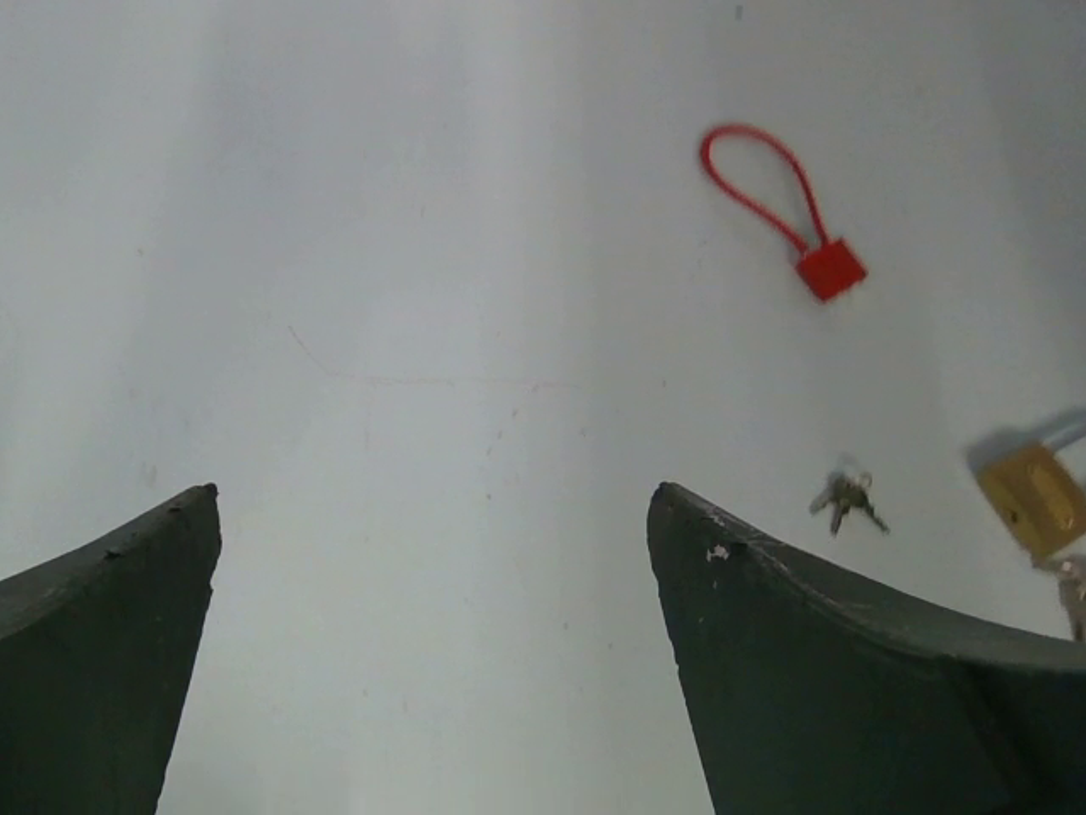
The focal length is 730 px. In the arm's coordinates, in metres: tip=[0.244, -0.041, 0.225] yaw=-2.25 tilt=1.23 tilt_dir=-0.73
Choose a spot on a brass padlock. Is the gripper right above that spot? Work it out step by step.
Brass padlock: at (1046, 505)
Where the gripper would land: (375, 606)
Gap right in the image ≈ 0.378 m
Gap up in the image ≈ 0.056 m
Image right, in the arm's axes = (cos(yaw), sin(yaw)) = (cos(-2.25), sin(-2.25)) = (-0.628, -0.778)
Image up, in the arm's axes = (-sin(yaw), cos(yaw)) = (0.778, -0.628)
Move = gap right × image right + gap up × image up = 0.378 × (-0.628, -0.778) + 0.056 × (0.778, -0.628) = (-0.194, -0.329) m
New position = tip + move = (0.244, -0.041) + (-0.194, -0.329) = (0.050, -0.370) m
Distance to move = √((-0.194)² + (-0.329)²) = 0.382 m
Lined up (within 0.02 m)? 0.382 ≥ 0.02, so no
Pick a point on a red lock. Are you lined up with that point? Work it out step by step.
Red lock: at (832, 270)
Where the gripper would land: (375, 606)
Gap right in the image ≈ 0.271 m
Gap up in the image ≈ 0.197 m
Image right, in the arm's axes = (cos(yaw), sin(yaw)) = (cos(-2.25), sin(-2.25)) = (-0.628, -0.778)
Image up, in the arm's axes = (-sin(yaw), cos(yaw)) = (0.778, -0.628)
Move = gap right × image right + gap up × image up = 0.271 × (-0.628, -0.778) + 0.197 × (0.778, -0.628) = (-0.017, -0.335) m
New position = tip + move = (0.244, -0.041) + (-0.017, -0.335) = (0.227, -0.376) m
Distance to move = √((-0.017)² + (-0.335)²) = 0.335 m
Lined up (within 0.02 m)? 0.335 ≥ 0.02, so no
